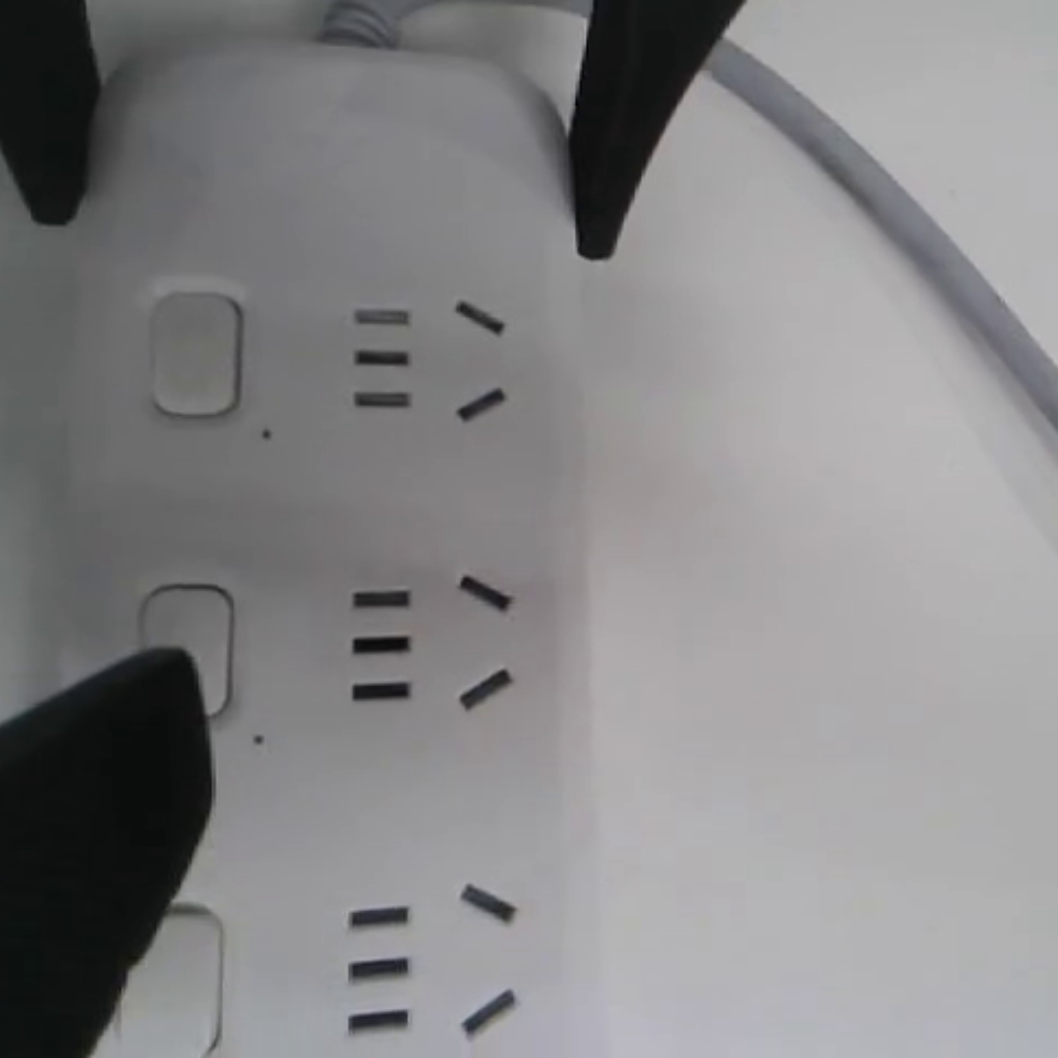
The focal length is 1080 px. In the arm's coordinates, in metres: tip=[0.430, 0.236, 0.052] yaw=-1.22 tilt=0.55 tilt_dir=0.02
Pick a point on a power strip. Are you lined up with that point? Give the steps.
Power strip: pixel (325, 413)
Where the gripper would land: (591, 760)
Gap right in the picture ≈ -0.040 m
Gap up in the picture ≈ 0.050 m
Picture right, in the arm's axes = (cos(yaw), sin(yaw)) = (cos(-1.22), sin(-1.22)) = (0.344, -0.939)
Picture up, in the arm's axes = (-sin(yaw), cos(yaw)) = (0.939, 0.344)
Move = gap right × picture right + gap up × picture up = -0.040 × (0.344, -0.939) + 0.050 × (0.939, 0.344) = (0.033, 0.055) m
Target = tip + move = (0.430, 0.236) + (0.033, 0.055) = (0.463, 0.291) m
Length of the move = √(0.033² + 0.055²) = 0.064 m
Lined up (within 0.02 m)? 0.064 ≥ 0.02, so no
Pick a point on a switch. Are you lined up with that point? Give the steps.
Switch: pixel (197, 329)
Where the gripper would land: (591, 760)
Gap right in the picture ≈ -0.059 m
Gap up in the picture ≈ 0.061 m
Picture right, in the arm's axes = (cos(yaw), sin(yaw)) = (cos(-1.22), sin(-1.22)) = (0.344, -0.939)
Picture up, in the arm's axes = (-sin(yaw), cos(yaw)) = (0.939, 0.344)
Move = gap right × picture right + gap up × picture up = -0.059 × (0.344, -0.939) + 0.061 × (0.939, 0.344) = (0.037, 0.076) m
Target = tip + move = (0.430, 0.236) + (0.037, 0.076) = (0.467, 0.312) m
Length of the move = √(0.037² + 0.076²) = 0.085 m
Lined up (within 0.02 m)? 0.085 ≥ 0.02, so no
